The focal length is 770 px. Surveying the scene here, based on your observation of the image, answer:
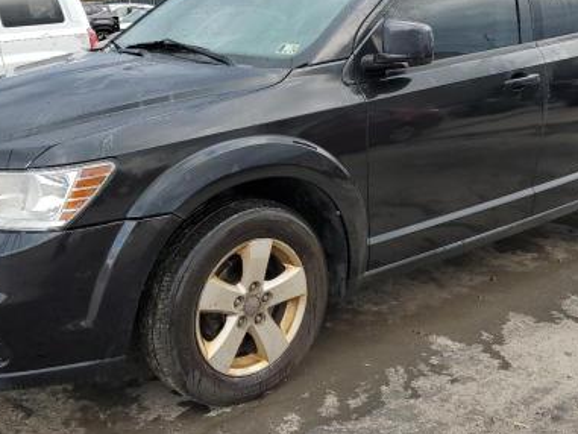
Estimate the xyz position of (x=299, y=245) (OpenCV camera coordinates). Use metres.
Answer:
(0.04, 0.10, 2.83)

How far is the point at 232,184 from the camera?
103 inches

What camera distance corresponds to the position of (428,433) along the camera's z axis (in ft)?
8.86

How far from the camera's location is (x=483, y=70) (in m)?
3.37

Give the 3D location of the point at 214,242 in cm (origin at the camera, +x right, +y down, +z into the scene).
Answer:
(-25, 8, 257)

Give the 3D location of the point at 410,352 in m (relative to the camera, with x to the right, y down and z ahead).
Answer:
(0.52, 0.58, 3.31)

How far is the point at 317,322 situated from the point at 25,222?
1201 mm

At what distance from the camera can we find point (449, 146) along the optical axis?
327 centimetres

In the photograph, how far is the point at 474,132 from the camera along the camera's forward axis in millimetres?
3346

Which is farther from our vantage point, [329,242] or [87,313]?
[329,242]

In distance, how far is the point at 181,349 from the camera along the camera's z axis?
2595 millimetres

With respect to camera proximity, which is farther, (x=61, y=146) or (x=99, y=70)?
(x=99, y=70)

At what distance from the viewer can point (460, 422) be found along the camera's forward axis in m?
2.77

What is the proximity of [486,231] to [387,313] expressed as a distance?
606 millimetres

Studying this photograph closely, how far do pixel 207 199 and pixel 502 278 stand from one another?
2.16 meters

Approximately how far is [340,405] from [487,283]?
1.51m

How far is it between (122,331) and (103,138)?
622 millimetres

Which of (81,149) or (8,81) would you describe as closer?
(81,149)

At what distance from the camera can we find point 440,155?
10.6ft

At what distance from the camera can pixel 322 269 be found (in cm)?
295

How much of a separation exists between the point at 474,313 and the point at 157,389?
1.57 metres
